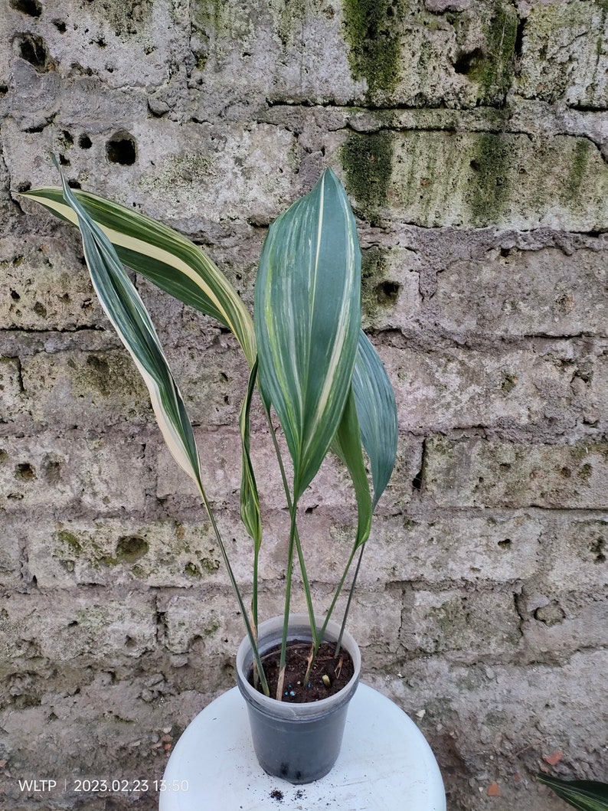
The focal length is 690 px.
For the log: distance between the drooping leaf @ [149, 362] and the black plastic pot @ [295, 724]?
40.3 centimetres.
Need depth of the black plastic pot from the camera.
72.3 centimetres.
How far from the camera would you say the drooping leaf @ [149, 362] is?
66.8 centimetres.
